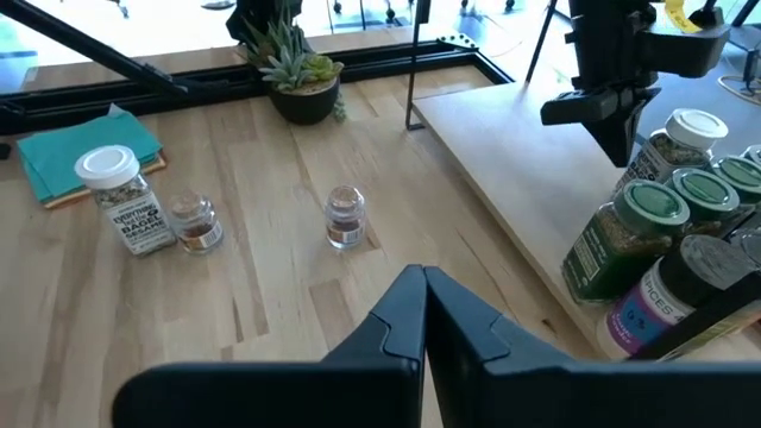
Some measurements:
**Question:** What distance separates the white-lidded jar at (107,168) from the camera?
Options: 0.616 m | 0.319 m | 0.165 m | 1.191 m
**Answer:** 0.319 m

**Question:** What distance separates the green lid at (651,208) from the camera?
Options: 0.134 m | 0.260 m
**Answer:** 0.260 m

**Question:** What distance separates the smooth round lid at (739,171) from the camera?
Options: 0.174 m | 0.485 m | 0.290 m
**Answer:** 0.290 m

**Question:** What distance separates the green-lidded jar at (633,226) from the camera?
Options: 0.098 m | 0.428 m | 0.262 m | 0.161 m
**Answer:** 0.262 m

